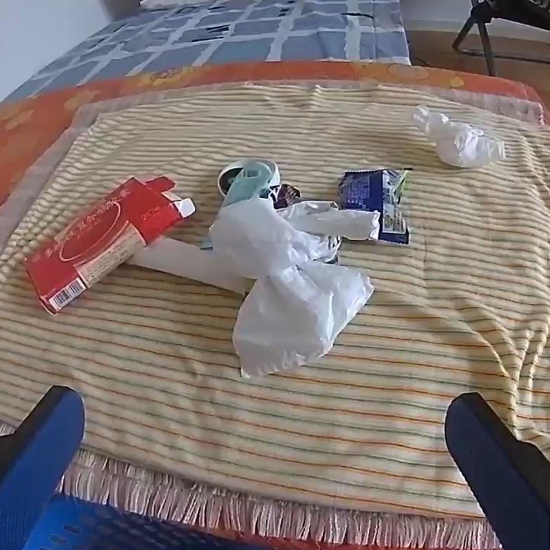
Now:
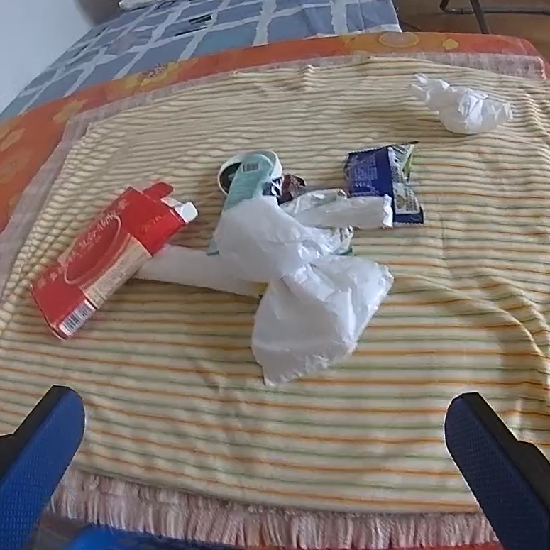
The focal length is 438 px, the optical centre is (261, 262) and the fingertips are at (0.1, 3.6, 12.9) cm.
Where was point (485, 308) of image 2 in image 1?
[458, 327]
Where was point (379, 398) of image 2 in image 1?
[348, 399]
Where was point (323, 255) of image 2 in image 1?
[311, 259]
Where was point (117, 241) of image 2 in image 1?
[115, 227]
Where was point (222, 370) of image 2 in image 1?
[202, 358]
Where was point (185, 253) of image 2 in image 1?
[179, 246]
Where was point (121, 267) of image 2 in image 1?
[116, 251]
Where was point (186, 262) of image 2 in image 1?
[179, 254]
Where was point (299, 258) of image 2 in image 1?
[287, 259]
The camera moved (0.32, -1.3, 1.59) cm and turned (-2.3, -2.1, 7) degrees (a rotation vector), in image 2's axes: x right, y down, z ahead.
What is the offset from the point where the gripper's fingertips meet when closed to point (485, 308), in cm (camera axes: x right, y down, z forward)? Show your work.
Match in image 1: (458, 327)
Lens distortion: large, but it mostly cancels out here
With the camera's turn undone = (458, 327) rotated by (2.3, 2.1, -7) degrees = (482, 284)
Shift in y = 284 - 308 = -24 px
Pixels from centre = 284 - 262 = 22 px
Depth = (focal length × move down - pixels from centre × move ahead) / shift = (438 × (-1.3) - 22 × 1.59) / (-24) = (-569.4 - 34.98) / (-24) = -604.38 / (-24) = 25.2 cm
Right of the camera ≈ 14.2 cm
Down from the camera ≈ 2.9 cm
From the fingertips = (right, down, depth) - fingertips = (14.2, 2.9, 25.2) - (0.1, 3.6, 12.9) = (14.1, -0.7, 12.3) cm
Is that point where the fingertips would close? no
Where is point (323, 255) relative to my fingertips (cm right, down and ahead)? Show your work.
Match in image 1: (311, 259)
Lens distortion: small
With the camera's turn undone = (311, 259) rotated by (2.3, 2.1, -7) degrees = (326, 234)
Shift in y = 234 - 255 = -21 px
Pixels from centre = 234 - 262 = -28 px
Depth = (focal length × move down - pixels from centre × move ahead) / shift = (438 × (-1.3) - (-28) × 1.59) / (-21) = (-569.4 - (-44.52)) / (-21) = -524.88 / (-21) = 25.0 cm
Right of the camera = (x - centre x) × depth / focal length = (323 - 261) × 25.0 / 438 = 3.5 cm
Down from the camera = (y - centre y) × depth / focal length = (255 - 262) × 25.0 / 438 = -0.4 cm
From the fingertips = (right, down, depth) - fingertips = (3.5, -0.4, 25.0) - (0.1, 3.6, 12.9) = (3.4, -4.0, 12.1) cm
Is that point where the fingertips would close? no
